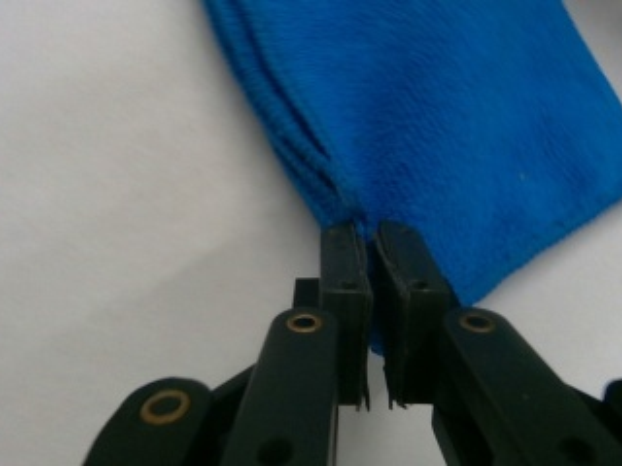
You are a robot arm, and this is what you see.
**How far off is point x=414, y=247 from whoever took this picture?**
3.5 inches

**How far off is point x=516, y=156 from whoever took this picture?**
6.1 inches

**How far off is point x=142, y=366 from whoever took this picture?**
4.2 inches

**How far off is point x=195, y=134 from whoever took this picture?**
5.4 inches

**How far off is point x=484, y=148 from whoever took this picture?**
5.8 inches

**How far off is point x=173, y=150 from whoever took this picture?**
5.2 inches

